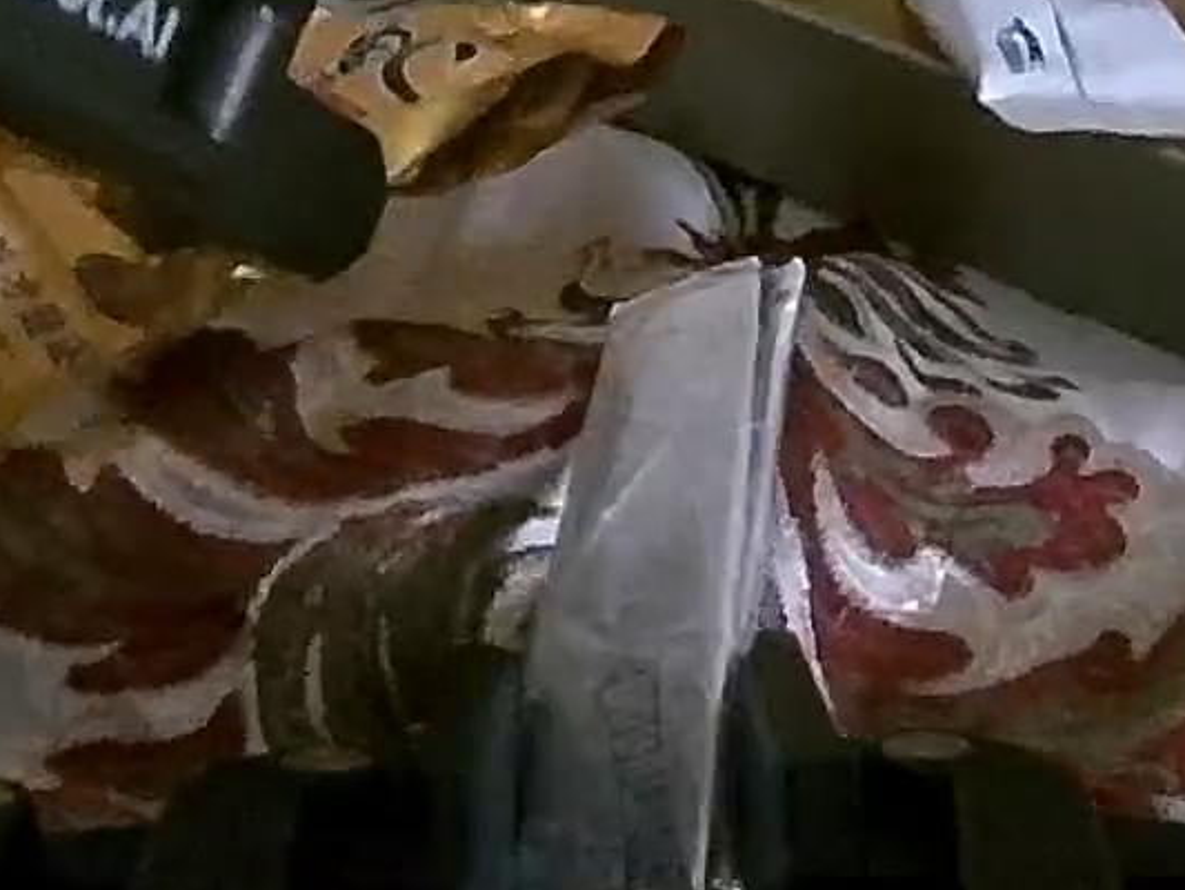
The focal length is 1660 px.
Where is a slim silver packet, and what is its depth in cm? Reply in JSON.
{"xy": [665, 521], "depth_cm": 14.6}
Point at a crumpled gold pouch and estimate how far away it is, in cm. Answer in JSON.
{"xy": [63, 252], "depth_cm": 17.4}
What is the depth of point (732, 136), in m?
0.253
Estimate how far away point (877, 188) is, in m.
0.241
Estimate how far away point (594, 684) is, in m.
0.133
